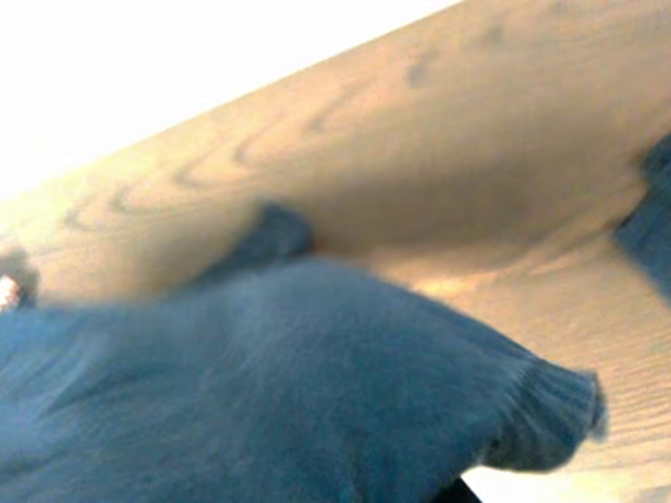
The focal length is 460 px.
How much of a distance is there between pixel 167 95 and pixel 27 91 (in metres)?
0.160

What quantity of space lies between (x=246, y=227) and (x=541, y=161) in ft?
1.094

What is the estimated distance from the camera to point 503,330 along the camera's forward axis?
0.394m

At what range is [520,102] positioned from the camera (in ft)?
1.482

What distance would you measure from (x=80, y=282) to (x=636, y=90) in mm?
696

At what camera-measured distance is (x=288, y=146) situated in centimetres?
56.0

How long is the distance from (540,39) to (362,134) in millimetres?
215

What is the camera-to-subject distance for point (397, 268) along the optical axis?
454 mm

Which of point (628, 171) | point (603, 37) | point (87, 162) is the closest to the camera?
point (628, 171)

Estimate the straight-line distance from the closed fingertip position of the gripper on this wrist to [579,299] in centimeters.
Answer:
34.6

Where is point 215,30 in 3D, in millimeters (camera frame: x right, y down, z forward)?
(-136, -254, 529)

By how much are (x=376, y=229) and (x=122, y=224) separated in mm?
368

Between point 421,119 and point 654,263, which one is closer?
point 654,263

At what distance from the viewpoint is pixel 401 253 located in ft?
1.498

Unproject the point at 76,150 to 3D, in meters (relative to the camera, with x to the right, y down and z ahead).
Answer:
(-0.380, -0.149, 0.696)

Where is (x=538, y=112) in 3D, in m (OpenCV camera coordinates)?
(0.205, -0.141, 0.440)

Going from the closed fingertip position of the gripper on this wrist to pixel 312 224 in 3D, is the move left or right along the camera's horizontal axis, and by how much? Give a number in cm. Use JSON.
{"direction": "left", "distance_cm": 3.3}

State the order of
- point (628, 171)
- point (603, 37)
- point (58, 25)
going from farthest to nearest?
point (58, 25), point (603, 37), point (628, 171)

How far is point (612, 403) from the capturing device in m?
0.343

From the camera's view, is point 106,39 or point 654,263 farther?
point 106,39

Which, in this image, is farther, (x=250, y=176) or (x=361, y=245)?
(x=250, y=176)

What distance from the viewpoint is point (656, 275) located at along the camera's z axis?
0.355m

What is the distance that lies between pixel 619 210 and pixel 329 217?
0.287 meters

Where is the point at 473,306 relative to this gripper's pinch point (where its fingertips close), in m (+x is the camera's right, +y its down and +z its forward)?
(0.120, 0.017, 0.317)

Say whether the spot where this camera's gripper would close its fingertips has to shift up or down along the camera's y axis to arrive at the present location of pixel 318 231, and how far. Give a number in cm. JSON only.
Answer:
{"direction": "up", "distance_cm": 5.7}

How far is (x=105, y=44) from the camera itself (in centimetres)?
53.4

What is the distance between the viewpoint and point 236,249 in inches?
21.42
